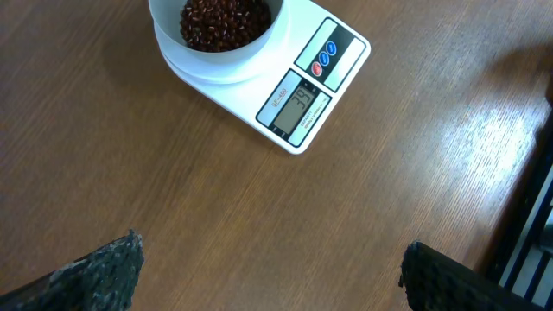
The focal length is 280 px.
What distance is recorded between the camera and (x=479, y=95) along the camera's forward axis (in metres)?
0.317

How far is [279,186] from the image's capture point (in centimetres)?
30.2

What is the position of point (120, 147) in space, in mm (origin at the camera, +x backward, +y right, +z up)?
(-309, -173, 10)

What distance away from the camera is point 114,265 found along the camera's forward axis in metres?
0.079

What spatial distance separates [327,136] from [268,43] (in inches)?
4.54

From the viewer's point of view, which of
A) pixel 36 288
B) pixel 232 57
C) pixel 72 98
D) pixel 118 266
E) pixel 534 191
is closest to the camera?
pixel 36 288

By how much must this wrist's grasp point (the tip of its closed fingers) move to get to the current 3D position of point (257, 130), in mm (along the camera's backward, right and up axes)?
(-198, -19, 61)

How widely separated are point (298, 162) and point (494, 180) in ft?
0.706

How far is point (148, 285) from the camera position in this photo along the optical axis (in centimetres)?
28.7

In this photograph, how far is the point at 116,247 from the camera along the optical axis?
8.2cm

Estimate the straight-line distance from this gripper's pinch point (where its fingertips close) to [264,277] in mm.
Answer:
213

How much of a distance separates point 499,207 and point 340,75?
22.3cm

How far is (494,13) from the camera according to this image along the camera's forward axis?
332mm

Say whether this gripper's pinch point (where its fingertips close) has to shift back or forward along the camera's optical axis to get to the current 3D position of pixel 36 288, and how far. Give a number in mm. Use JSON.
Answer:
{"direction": "back", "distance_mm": 35}

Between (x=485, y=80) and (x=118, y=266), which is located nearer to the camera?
(x=118, y=266)

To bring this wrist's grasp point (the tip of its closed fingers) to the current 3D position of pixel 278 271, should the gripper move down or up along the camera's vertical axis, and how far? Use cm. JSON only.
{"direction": "down", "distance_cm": 8.6}

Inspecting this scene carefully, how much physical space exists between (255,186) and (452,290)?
23.8cm

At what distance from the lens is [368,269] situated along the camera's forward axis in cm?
28.9

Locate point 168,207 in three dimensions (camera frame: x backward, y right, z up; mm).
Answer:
(-299, -115, -55)

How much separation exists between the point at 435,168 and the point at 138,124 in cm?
33.1

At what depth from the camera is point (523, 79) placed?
0.320 metres

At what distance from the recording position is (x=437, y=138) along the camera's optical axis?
1.016ft

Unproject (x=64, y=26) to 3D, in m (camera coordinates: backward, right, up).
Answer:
(-0.334, -0.255, 0.156)

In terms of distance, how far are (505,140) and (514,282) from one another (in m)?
0.148

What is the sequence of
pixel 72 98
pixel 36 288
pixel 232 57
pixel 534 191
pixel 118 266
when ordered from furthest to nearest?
1. pixel 72 98
2. pixel 534 191
3. pixel 232 57
4. pixel 118 266
5. pixel 36 288

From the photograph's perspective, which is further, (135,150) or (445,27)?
(445,27)

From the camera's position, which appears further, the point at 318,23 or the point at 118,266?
the point at 318,23
